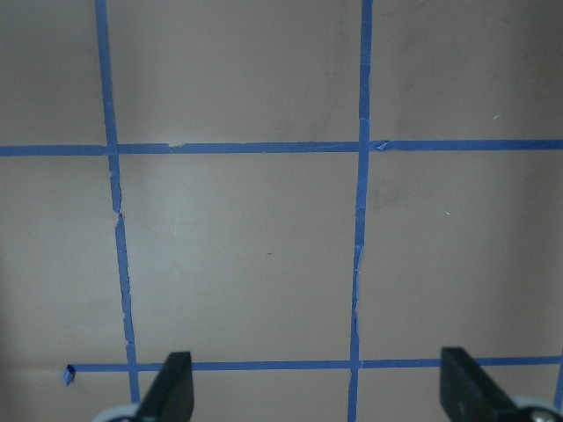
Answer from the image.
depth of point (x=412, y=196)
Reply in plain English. Point (x=412, y=196) lies at roughly 0.406 metres from the camera.
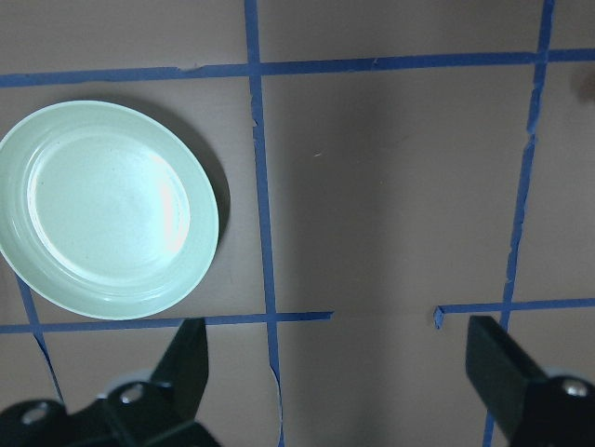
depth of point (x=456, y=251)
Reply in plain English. Point (x=456, y=251) lies at roughly 0.419 metres from the camera.
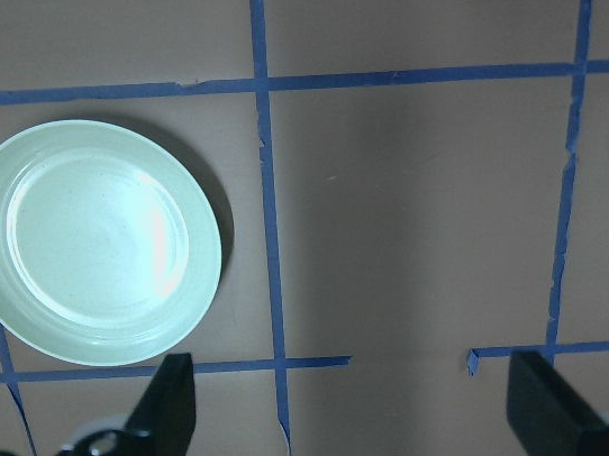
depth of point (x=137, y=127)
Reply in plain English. Point (x=137, y=127) lies at roughly 0.403 metres from the camera.
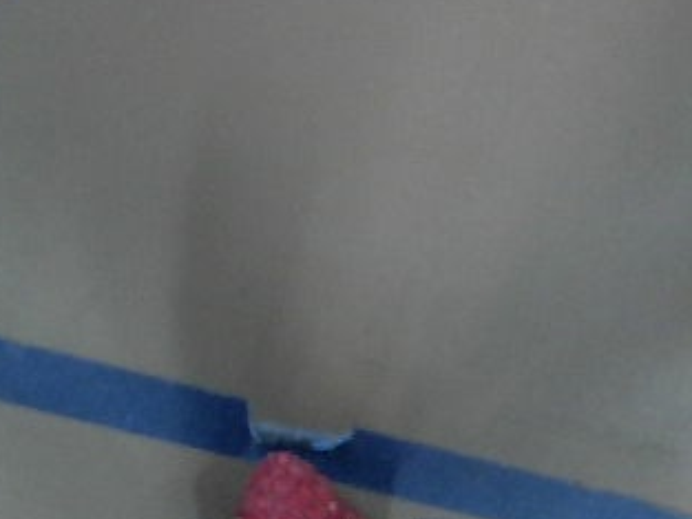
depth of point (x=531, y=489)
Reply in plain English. Point (x=531, y=489) lies at roughly 0.163 metres from the camera.
